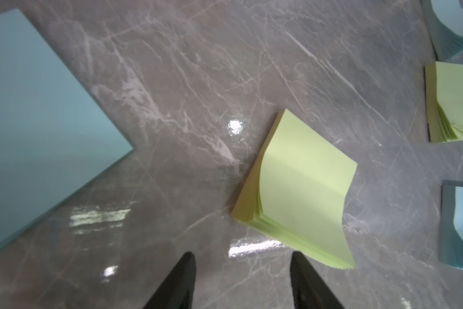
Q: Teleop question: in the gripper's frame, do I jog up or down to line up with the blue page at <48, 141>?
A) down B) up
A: B
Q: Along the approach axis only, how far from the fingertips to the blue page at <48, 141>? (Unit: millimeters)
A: 21 millimeters
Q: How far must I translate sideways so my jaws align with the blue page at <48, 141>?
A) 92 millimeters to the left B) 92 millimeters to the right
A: A
